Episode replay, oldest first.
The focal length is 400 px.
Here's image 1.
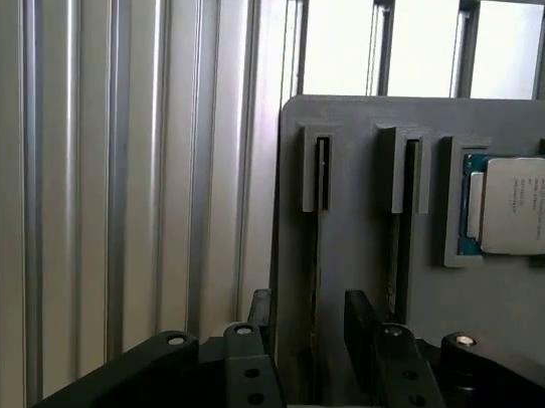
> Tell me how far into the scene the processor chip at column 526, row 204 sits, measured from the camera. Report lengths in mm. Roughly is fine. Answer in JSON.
{"estimate_mm": 169}
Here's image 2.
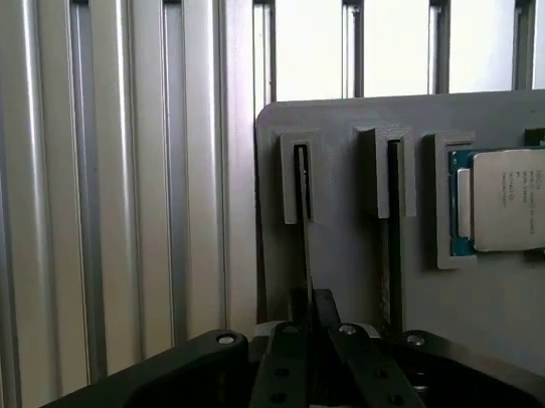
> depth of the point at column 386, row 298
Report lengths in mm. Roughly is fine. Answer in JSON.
{"estimate_mm": 172}
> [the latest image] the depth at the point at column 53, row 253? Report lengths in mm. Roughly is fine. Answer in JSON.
{"estimate_mm": 182}
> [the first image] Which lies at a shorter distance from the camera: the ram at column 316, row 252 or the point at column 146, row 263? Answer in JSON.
{"estimate": "ram at column 316, row 252"}
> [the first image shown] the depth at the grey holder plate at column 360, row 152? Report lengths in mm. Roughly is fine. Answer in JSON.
{"estimate_mm": 181}
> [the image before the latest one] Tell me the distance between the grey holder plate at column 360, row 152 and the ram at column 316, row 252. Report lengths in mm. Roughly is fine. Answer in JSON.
{"estimate_mm": 51}
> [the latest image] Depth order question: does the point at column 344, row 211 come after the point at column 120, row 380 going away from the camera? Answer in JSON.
{"estimate": true}
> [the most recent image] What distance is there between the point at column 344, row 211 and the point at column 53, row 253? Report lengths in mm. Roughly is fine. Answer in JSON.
{"estimate_mm": 135}
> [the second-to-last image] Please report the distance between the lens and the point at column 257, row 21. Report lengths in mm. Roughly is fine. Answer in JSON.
{"estimate_mm": 181}
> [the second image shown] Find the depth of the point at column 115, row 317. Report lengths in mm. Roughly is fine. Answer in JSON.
{"estimate_mm": 185}
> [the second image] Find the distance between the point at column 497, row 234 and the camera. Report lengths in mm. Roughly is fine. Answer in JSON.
{"estimate_mm": 165}
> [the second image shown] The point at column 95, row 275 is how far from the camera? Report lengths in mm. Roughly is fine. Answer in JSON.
{"estimate_mm": 185}
